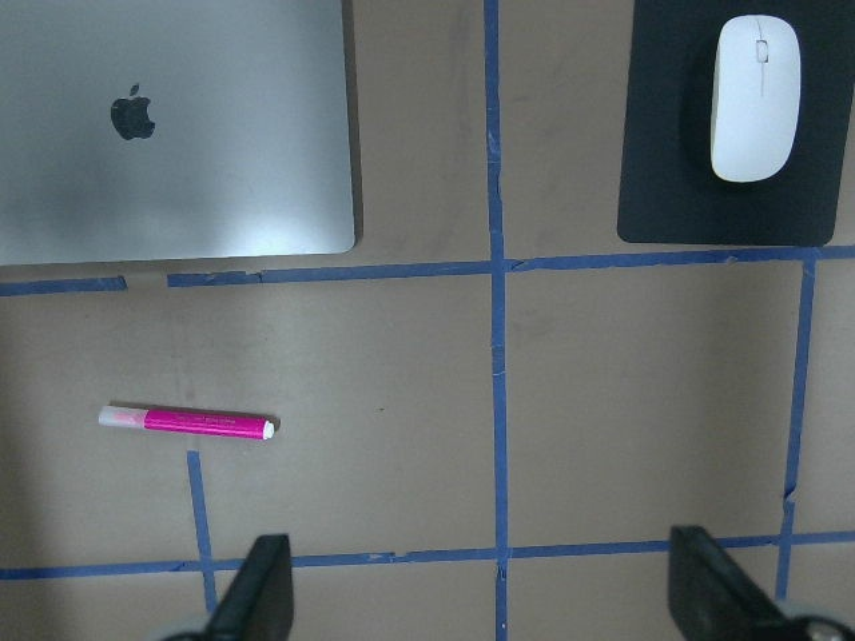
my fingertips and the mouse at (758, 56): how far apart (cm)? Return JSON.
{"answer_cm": 41.1}
